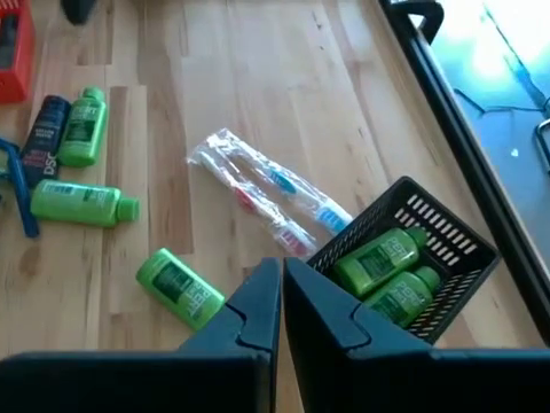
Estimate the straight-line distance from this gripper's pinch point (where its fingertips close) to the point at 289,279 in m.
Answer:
0.019

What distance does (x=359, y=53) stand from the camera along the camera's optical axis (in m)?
0.531

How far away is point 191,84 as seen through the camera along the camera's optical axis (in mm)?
462

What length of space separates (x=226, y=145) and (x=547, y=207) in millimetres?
1595

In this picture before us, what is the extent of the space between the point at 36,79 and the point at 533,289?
1.952 ft

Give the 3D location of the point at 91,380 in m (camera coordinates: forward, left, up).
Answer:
(0.033, 0.017, -0.016)

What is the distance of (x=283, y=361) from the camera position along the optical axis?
12.62 inches

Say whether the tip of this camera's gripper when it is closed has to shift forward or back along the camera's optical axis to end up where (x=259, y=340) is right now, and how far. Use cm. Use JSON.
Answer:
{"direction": "back", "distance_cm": 4.9}

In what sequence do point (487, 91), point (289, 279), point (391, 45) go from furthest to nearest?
point (487, 91)
point (391, 45)
point (289, 279)

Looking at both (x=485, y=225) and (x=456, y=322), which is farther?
(x=485, y=225)

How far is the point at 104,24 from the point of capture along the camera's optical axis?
493mm

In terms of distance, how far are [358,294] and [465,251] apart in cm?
11.2

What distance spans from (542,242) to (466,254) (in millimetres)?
1368

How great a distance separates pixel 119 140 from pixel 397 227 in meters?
0.317

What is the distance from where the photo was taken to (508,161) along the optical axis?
5.341ft

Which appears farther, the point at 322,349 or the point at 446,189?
the point at 446,189

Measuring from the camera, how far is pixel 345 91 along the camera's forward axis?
491mm

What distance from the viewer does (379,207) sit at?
0.355 m

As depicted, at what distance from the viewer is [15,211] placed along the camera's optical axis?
34.9cm

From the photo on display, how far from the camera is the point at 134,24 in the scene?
0.501 metres

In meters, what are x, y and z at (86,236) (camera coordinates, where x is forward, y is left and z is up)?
(0.348, 0.183, -0.030)

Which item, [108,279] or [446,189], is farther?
[446,189]

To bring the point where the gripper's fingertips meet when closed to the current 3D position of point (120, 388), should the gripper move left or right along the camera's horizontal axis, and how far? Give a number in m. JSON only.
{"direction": "left", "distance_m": 0.017}

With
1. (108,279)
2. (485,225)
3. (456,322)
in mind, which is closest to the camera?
(108,279)

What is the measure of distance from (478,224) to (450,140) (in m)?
0.112

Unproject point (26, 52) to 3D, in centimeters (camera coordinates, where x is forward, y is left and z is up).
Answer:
(41.4, 29.2, 18.2)

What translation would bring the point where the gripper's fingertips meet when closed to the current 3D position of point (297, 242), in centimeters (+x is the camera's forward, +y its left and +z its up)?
(25.7, -1.8, -1.7)
